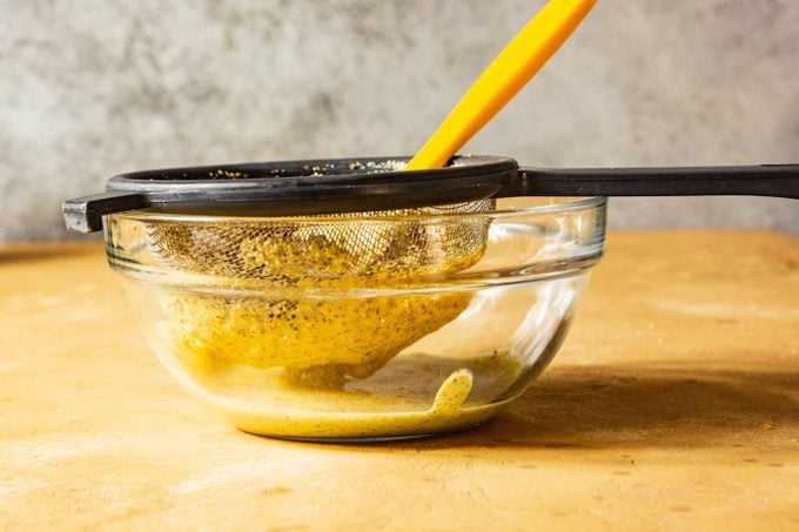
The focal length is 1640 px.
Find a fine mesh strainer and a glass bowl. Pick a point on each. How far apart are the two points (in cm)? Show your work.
Fine mesh strainer: at (369, 203), depth: about 64.8 cm
Glass bowl: at (358, 310), depth: about 67.8 cm
Gap across the image: about 4.3 cm
Depth gap = 67.8 - 64.8 = 3.0 cm
Straight-line distance = sqrt(gap across the image^2 + depth gap^2) = sqrt(4.3^2 + 3.0^2) = 5.2 cm
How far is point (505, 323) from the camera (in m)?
0.71
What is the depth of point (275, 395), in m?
0.71
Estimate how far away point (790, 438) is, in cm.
70.2
